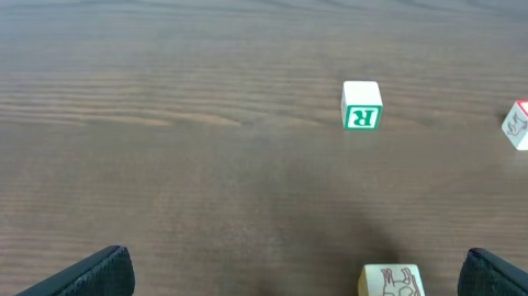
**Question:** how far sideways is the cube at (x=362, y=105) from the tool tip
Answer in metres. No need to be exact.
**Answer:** I'd say 0.06 metres right.

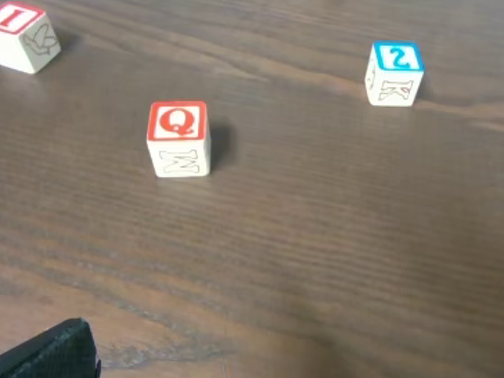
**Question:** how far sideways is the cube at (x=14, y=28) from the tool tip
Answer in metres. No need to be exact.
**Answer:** I'd say 0.18 metres left.

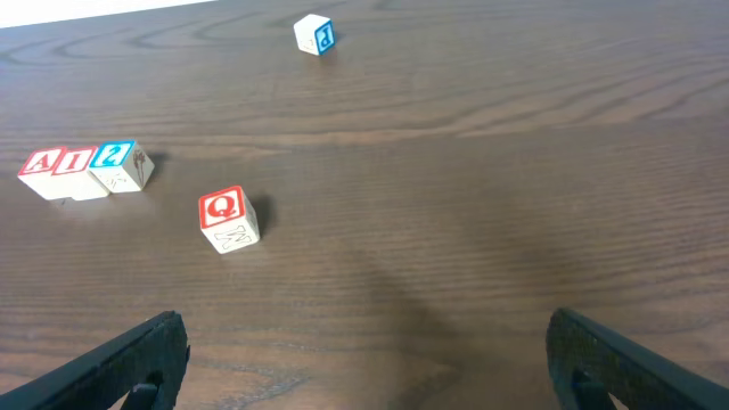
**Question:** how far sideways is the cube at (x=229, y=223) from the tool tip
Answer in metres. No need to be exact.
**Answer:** I'd say 0.09 metres left.

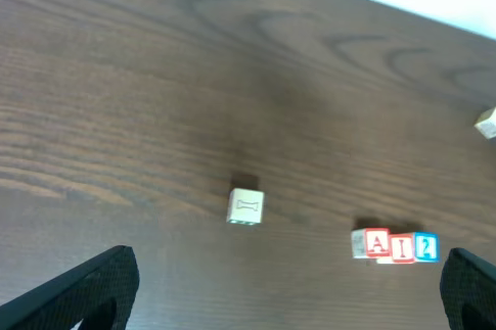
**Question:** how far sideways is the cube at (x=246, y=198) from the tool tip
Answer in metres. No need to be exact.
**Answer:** I'd say 0.04 metres left.

